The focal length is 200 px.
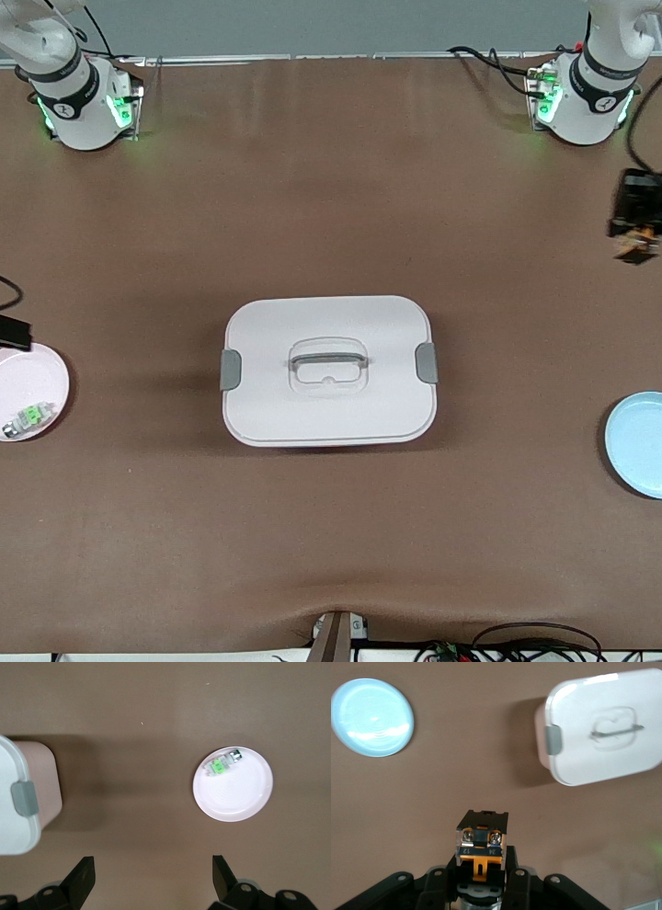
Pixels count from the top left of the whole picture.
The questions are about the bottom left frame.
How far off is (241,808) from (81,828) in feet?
1.39

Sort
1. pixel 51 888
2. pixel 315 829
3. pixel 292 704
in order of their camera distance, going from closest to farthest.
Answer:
pixel 51 888 < pixel 292 704 < pixel 315 829

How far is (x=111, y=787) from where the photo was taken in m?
0.51

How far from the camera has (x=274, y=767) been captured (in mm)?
471

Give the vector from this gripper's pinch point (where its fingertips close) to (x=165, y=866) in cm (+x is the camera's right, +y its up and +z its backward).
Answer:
(0.7, -16.4, -39.7)

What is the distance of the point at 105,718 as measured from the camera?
1.513 ft

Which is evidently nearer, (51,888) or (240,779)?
(51,888)

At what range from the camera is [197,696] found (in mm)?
438

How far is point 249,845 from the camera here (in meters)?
0.53

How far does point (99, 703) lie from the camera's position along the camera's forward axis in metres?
0.45

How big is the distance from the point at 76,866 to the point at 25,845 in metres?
0.34

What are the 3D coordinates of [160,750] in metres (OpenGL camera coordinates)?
(-0.016, 0.086, -0.475)

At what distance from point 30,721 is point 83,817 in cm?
26.6

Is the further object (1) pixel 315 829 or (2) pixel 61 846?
(2) pixel 61 846

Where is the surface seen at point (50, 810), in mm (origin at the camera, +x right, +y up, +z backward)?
(-265, -54, -454)

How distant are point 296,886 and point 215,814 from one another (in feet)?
1.07

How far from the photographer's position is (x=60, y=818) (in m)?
0.54

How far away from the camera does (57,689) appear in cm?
44.9

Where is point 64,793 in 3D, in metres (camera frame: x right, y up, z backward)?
(-0.265, -0.017, -0.517)

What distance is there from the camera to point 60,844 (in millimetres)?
561

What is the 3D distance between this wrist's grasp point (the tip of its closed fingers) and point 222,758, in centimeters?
33.5

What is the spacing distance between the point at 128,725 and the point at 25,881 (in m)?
0.56

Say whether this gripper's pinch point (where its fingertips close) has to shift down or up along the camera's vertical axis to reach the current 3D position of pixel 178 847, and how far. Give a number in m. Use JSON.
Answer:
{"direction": "down", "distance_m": 0.104}

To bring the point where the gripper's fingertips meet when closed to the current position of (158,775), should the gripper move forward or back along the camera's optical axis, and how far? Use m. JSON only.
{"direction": "forward", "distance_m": 0.328}

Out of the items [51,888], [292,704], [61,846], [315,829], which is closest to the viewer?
[51,888]

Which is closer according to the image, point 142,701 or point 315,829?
point 142,701

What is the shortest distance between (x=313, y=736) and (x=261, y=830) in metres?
0.25
